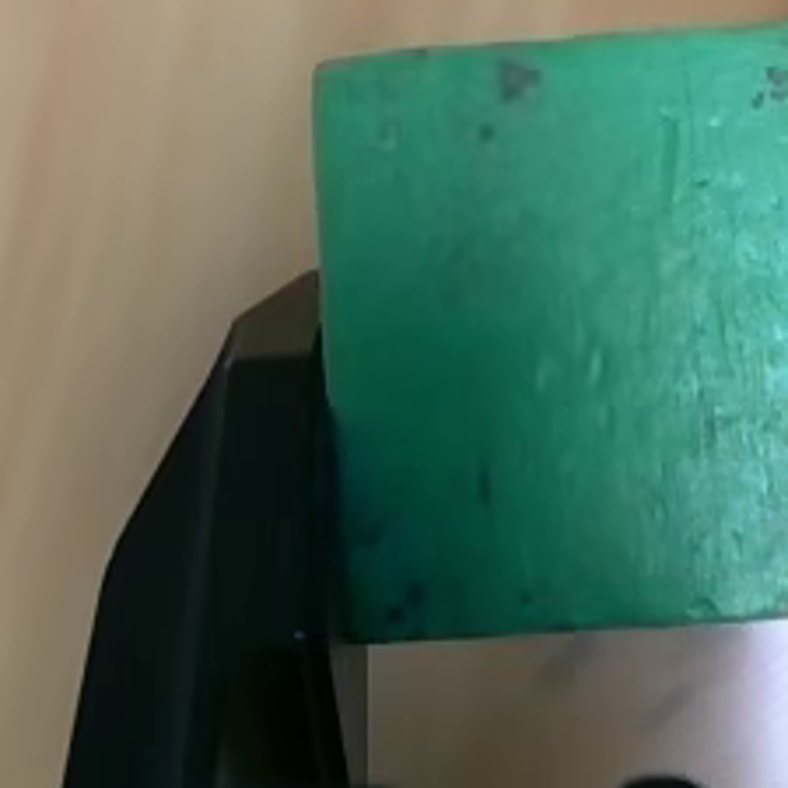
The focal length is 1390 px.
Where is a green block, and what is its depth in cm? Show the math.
Location: (628, 358)
Edges: (605, 40), (643, 624)
Size in the image = sqrt((643 - 605)^2 + (624 - 40)^2) = 585 px
Actual size ≈ 4.2 cm
Depth = focal length * actual size / size in the image = 1390 * 4.2 / 585 = 10.0 cm
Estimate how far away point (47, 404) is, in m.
0.212
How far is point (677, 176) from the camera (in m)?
0.102
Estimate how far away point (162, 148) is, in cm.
22.3
